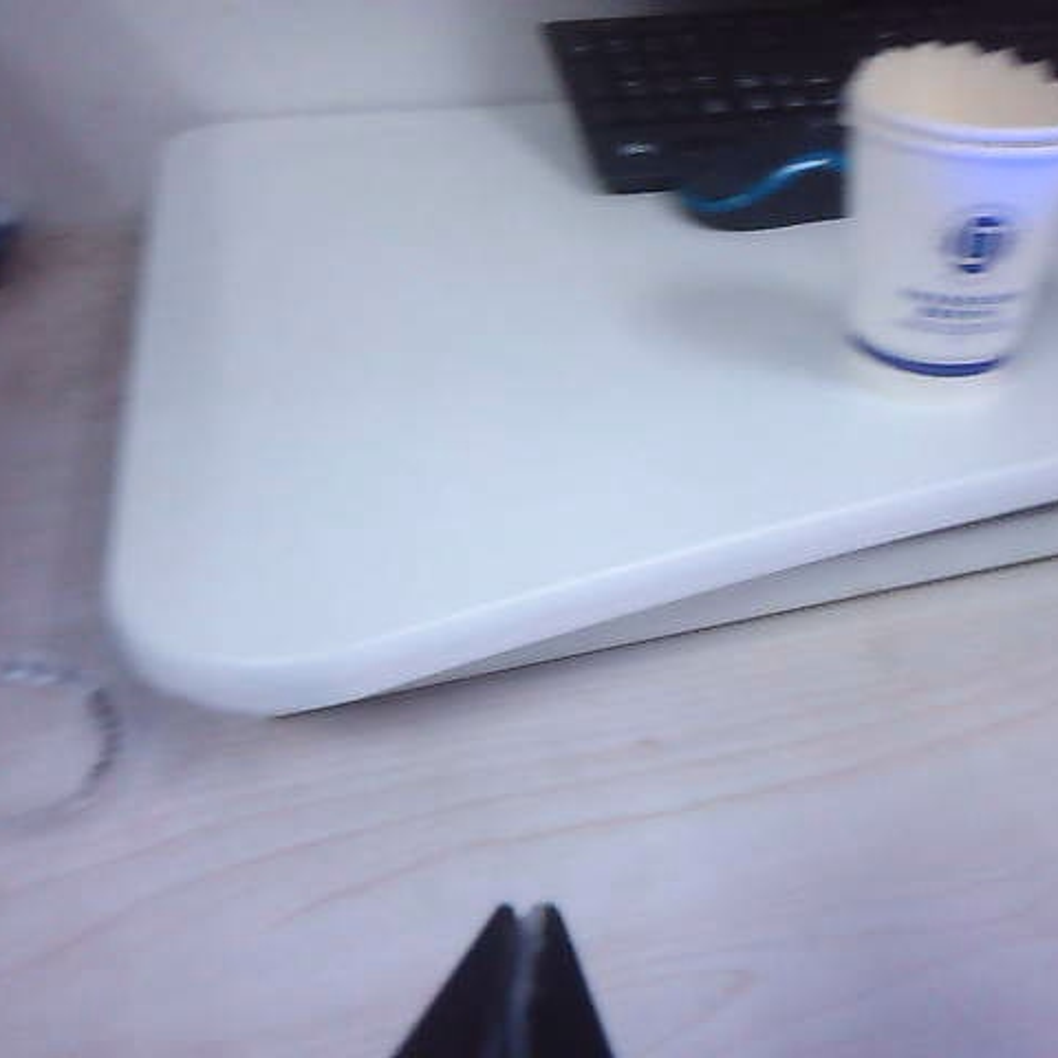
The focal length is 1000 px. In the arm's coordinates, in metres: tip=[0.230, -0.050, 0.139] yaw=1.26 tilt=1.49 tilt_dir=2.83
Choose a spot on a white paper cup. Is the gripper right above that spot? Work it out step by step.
White paper cup: pixel (970, 142)
Spot straight below the gripper: below the image
Gap right in the image ≈ 0.098 m
Gap up in the image ≈ 0.228 m
Image right, in the arm's axes = (cos(yaw), sin(yaw)) = (cos(1.26), sin(1.26)) = (0.306, 0.952)
Image up, in the arm's axes = (-sin(yaw), cos(yaw)) = (-0.952, 0.306)
Move = gap right * image right + gap up * image up = 0.098 * (0.306, 0.952) + 0.228 * (-0.952, 0.306) = (-0.187, 0.163) m
Goal = tip + move = (0.230, -0.050) + (-0.187, 0.163) = (0.043, 0.113) m
Length of the move = sqrt((-0.187)^2 + 0.163^2) = 0.248 m
Lined up (within 0.02 m)? 0.248 >= 0.02, so no
